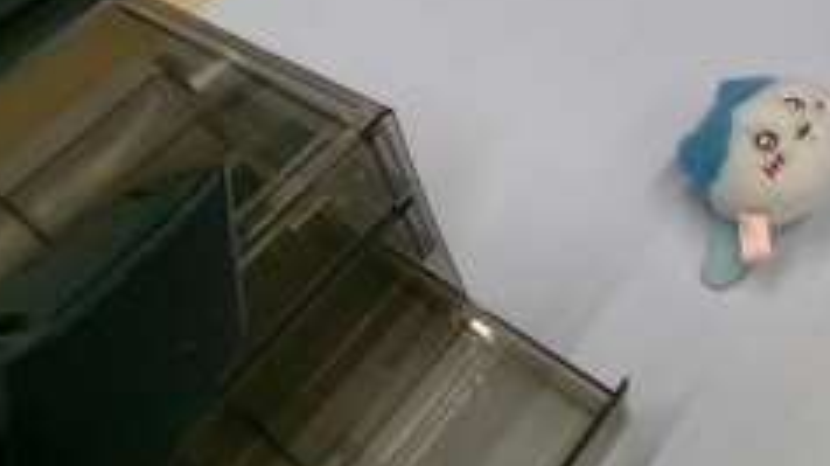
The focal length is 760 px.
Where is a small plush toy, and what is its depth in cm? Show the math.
Location: (761, 155)
Edges: (700, 124), (797, 216)
Span in pixels = sqrt((797 - 700)**2 + (216 - 124)**2) = 134 px
Physical span ~ 4.7 cm
Depth = focal length * physical span / span in pixels = 760 * 4.7 / 134 = 26.7 cm
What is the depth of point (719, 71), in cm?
33.8
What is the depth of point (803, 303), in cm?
26.7
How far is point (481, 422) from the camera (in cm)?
25.6
